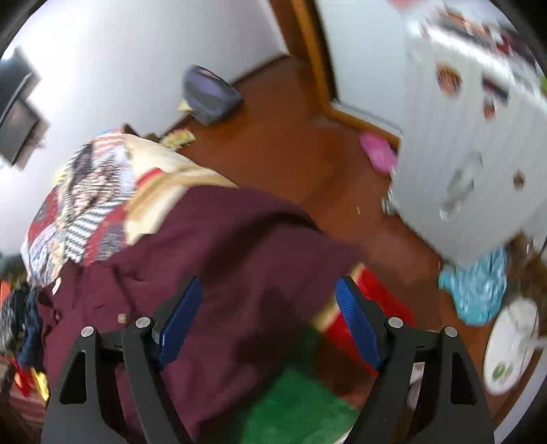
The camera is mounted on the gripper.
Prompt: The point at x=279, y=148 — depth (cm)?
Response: 100.1 cm

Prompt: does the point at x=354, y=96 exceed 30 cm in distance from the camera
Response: Yes

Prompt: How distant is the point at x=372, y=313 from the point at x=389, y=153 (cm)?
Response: 88.9 cm

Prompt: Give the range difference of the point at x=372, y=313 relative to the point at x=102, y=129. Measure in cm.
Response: -92.8 cm

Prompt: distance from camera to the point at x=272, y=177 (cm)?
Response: 93.5 cm

